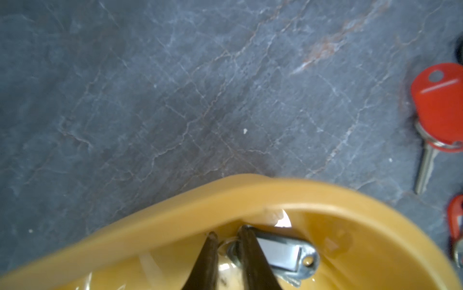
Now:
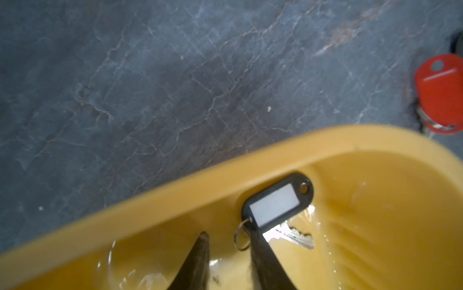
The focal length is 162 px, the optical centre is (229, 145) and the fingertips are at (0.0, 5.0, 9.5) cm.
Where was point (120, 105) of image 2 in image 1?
[98, 134]
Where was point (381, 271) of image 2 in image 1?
out of view
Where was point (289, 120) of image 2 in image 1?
[267, 141]
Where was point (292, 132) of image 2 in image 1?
[271, 154]
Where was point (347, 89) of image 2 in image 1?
[331, 106]
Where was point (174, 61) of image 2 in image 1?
[147, 90]
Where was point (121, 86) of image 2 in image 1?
[99, 116]
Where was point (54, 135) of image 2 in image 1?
[41, 164]
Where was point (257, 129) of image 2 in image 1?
[233, 152]
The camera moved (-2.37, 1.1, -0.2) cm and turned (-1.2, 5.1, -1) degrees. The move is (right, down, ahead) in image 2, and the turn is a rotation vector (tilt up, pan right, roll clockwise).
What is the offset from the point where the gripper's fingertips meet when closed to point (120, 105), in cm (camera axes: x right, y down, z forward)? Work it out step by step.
Match in image 1: (98, 134)
Lens distortion: small
Corrected for the turn = (98, 134) rotated by (1.2, -5.1, 1) degrees = (72, 127)
Shift in x = 72 - 120 = -48 px
Pixels from centre = 72 - 229 = -157 px
Depth = (focal length · move right - pixels from centre · move ahead) / shift = (162 · (-2.37) - (-157) · (-0.2)) / (-48) = (-383.94 - 31.4) / (-48) = -415.34 / (-48) = 8.7 cm
Right of the camera = (x - centre x) · depth / focal length = (120 - 229) · 8.7 / 162 = -5.9 cm
Down from the camera = (y - centre y) · depth / focal length = (105 - 145) · 8.7 / 162 = -2.1 cm
Offset = (right, down, depth) - fingertips = (-5.9, -2.1, 8.7) - (0.0, 5.0, 9.5) = (-5.9, -7.1, -0.8) cm
Would the fingertips close on that exact spot? no
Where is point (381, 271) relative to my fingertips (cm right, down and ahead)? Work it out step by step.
Match in image 1: out of view, so can't triangulate
Depth ≈ 8.1 cm
Right of the camera ≈ 7.6 cm
Down from the camera ≈ 5.9 cm
Offset = (right, down, depth) - fingertips = (7.6, 5.9, 8.1) - (0.0, 5.0, 9.5) = (7.6, 0.9, -1.4) cm
Would the fingertips close on that exact spot? no
